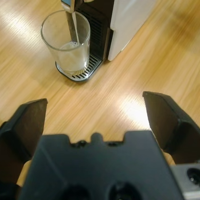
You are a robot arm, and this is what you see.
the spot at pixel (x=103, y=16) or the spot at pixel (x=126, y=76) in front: the spot at pixel (x=103, y=16)
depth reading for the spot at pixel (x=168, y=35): 0.33 meters
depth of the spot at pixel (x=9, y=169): 0.07 meters
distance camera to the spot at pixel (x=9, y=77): 0.27 meters
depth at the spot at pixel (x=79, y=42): 0.26 meters
